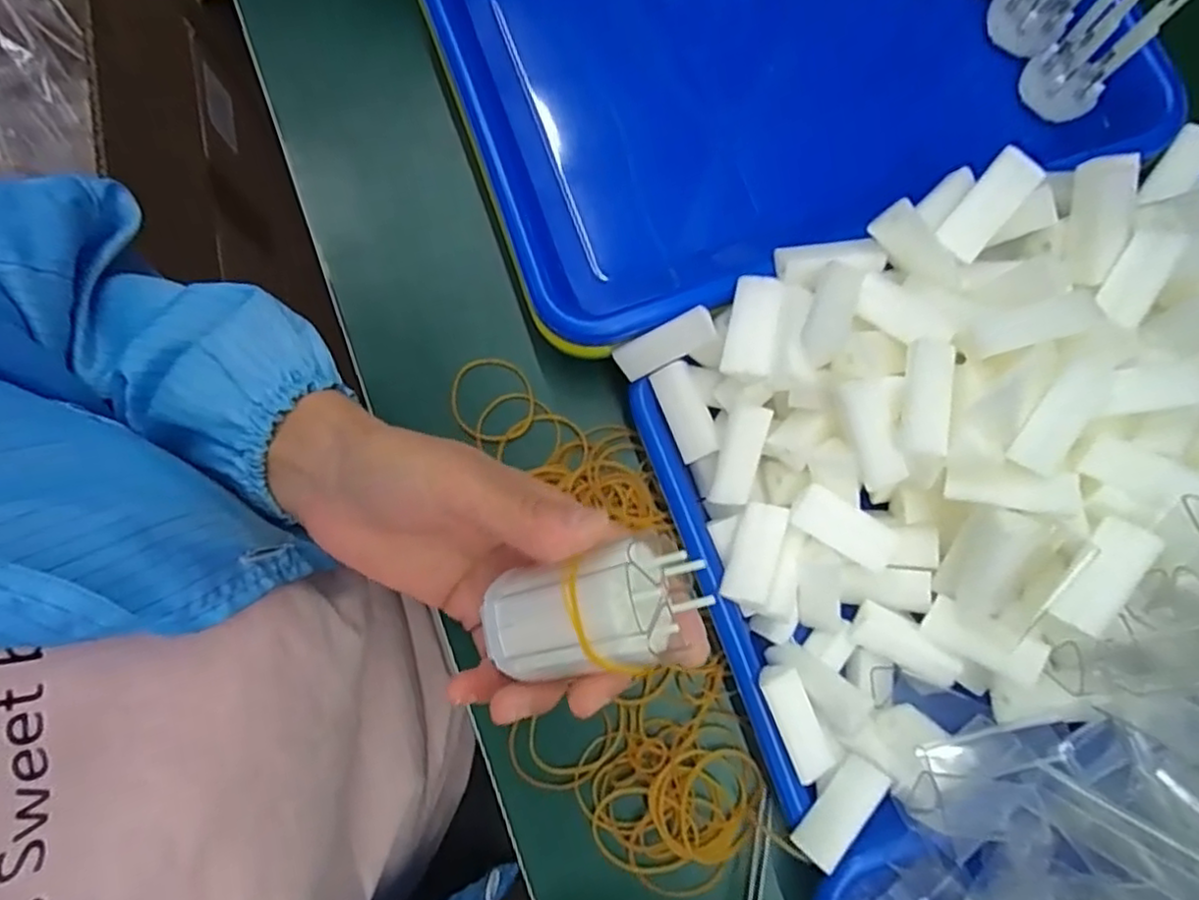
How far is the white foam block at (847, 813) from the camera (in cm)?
27.6
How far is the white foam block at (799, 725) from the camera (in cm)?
27.9
